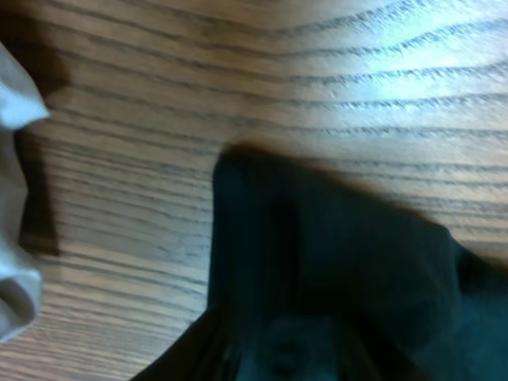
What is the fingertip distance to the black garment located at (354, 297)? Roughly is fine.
Approximately 4 centimeters.
